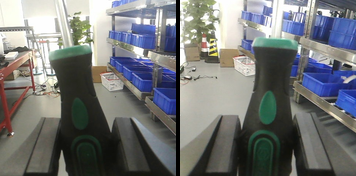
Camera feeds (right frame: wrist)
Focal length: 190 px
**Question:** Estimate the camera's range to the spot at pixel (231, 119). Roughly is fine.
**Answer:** 11 centimeters.

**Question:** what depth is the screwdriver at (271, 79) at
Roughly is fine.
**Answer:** 10 centimeters.

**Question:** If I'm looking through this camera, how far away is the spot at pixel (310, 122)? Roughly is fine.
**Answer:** 10 centimeters.

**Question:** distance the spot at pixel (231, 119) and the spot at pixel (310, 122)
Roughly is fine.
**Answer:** 4 centimeters.

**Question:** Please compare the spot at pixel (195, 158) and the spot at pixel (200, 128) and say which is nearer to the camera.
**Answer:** The spot at pixel (195, 158).

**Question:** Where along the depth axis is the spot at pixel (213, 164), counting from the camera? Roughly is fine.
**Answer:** 8 centimeters.

